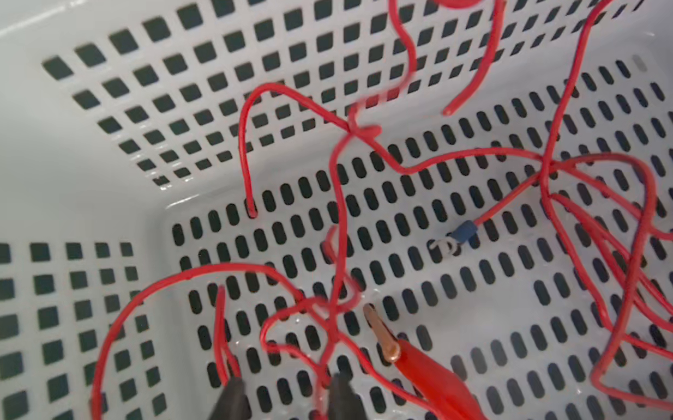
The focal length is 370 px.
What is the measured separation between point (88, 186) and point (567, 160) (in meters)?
0.217

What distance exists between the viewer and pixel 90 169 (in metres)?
0.134

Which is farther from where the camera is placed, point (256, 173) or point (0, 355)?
point (256, 173)

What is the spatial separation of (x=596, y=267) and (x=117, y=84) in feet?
0.695

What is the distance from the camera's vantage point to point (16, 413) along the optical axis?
9.8 centimetres

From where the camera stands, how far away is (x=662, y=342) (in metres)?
0.184

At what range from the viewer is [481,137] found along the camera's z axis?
0.191m

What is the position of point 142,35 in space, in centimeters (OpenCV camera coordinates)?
(-5.6, -4.7, 9.6)

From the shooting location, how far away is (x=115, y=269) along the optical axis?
0.491 ft

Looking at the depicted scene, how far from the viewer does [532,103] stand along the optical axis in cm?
19.5

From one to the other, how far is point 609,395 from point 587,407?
1.1 centimetres

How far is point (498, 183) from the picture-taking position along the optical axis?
188 millimetres

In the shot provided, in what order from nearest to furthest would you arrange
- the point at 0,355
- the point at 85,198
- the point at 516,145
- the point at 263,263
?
1. the point at 0,355
2. the point at 85,198
3. the point at 263,263
4. the point at 516,145

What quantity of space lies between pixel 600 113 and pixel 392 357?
153 millimetres

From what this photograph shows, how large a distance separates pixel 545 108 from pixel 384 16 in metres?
0.108

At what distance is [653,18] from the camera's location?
0.652 feet

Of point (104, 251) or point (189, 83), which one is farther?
point (104, 251)

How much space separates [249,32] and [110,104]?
5.2 centimetres

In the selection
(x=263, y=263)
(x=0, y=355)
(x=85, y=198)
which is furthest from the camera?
(x=263, y=263)

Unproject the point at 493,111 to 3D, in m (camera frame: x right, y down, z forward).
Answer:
(0.077, -0.047, 0.193)

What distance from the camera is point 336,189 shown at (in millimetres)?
178

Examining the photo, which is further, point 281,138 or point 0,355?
point 281,138

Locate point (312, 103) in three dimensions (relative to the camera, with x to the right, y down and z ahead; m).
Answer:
(-0.011, -0.043, 0.153)
